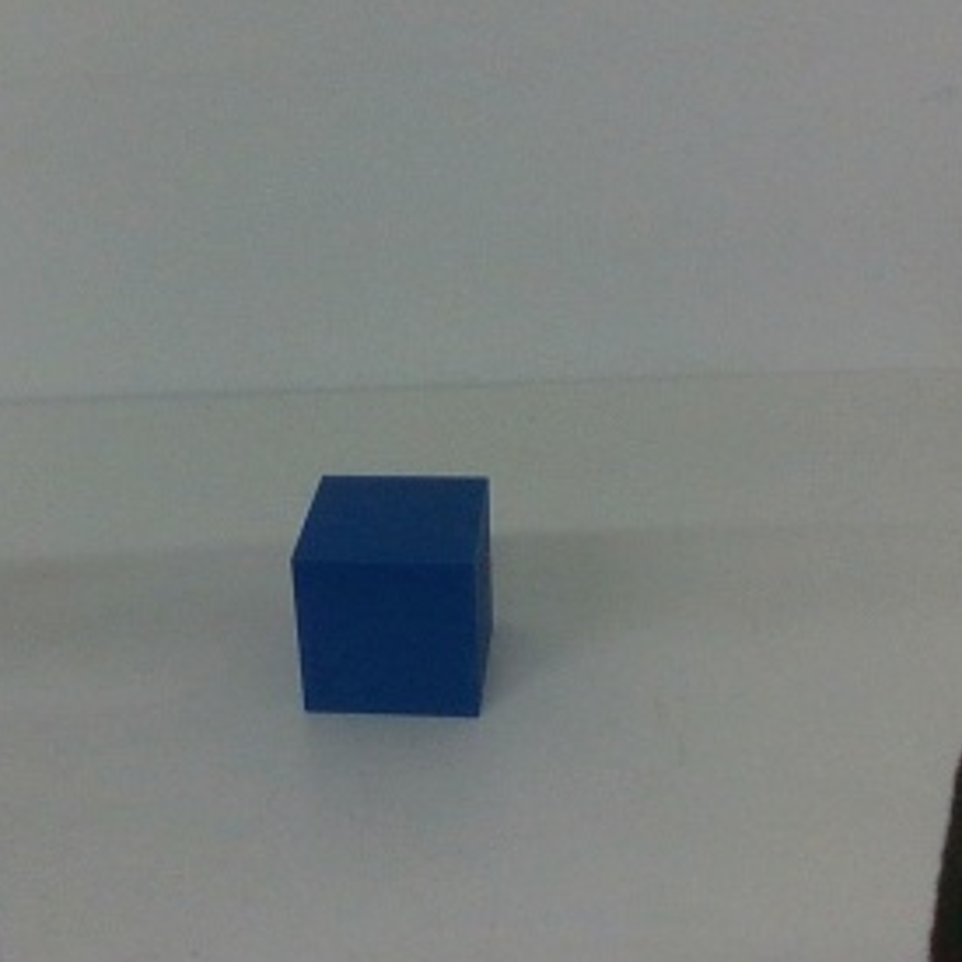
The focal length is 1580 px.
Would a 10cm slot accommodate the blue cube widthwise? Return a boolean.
true

